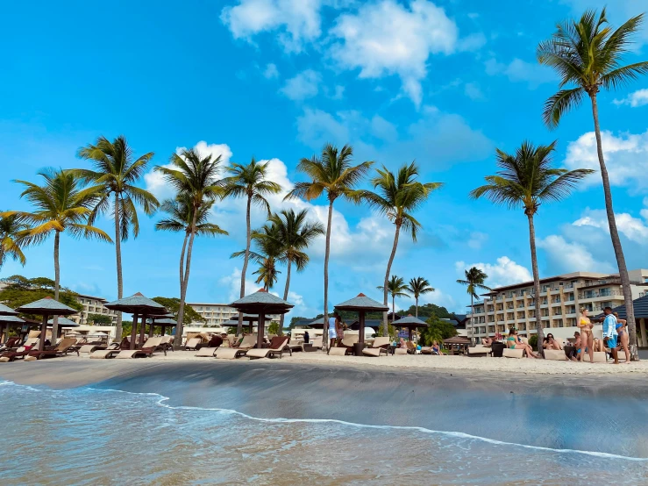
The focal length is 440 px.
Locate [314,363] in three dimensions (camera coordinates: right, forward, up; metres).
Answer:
(-0.29, 13.40, -3.64)

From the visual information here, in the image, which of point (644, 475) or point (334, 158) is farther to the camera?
point (334, 158)

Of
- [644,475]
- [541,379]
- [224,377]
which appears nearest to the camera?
[644,475]

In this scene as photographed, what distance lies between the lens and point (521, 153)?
1919cm

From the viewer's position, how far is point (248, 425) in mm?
6664

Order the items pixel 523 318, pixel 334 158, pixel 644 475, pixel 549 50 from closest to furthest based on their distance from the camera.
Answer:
pixel 644 475
pixel 549 50
pixel 334 158
pixel 523 318

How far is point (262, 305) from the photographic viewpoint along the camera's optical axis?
16.3m

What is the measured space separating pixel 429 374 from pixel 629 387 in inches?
151

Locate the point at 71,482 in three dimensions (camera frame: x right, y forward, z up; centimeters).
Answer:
(-226, 398, -214)

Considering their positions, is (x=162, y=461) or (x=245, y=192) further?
(x=245, y=192)

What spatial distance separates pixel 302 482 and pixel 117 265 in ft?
74.4

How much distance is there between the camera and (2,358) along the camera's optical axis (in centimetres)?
1759

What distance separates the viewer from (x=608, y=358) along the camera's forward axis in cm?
1421

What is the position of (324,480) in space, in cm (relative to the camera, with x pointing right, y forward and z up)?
(0, 414, -221)

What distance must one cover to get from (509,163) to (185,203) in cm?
1876

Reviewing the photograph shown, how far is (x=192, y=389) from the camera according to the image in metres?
10.0

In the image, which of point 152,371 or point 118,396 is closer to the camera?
point 118,396

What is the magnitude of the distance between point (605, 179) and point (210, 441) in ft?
51.2

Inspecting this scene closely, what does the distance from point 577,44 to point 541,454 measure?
15.4 m

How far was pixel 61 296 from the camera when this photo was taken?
5300 cm

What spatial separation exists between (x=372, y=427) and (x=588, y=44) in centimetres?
1541

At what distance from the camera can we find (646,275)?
6384cm

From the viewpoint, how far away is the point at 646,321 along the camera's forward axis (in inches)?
1312
